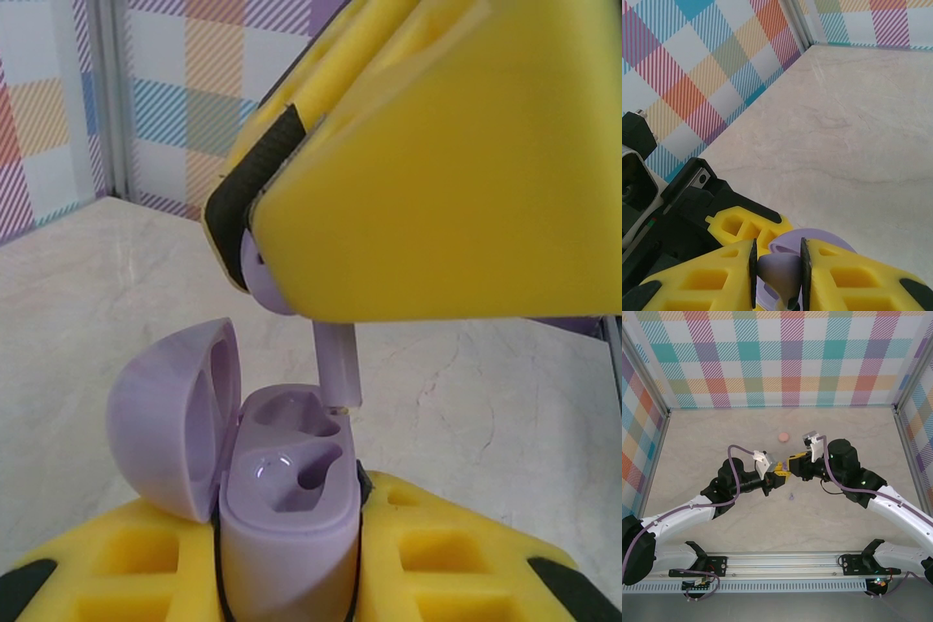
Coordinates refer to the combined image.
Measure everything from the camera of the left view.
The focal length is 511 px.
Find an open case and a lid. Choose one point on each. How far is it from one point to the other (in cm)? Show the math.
Open case: pixel (284, 507), depth ≈ 7.2 cm
Lid: pixel (171, 420), depth ≈ 6.3 cm
Gap across the image ≈ 2.0 cm
Depth gap = 7.2 - 6.3 = 0.9 cm
Straight-line distance = sqrt(gap across the image^2 + depth gap^2) = sqrt(2.0^2 + 0.9^2) = 2.2 cm
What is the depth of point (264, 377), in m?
0.474
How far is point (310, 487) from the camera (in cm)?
7.9
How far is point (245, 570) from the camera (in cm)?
6.6
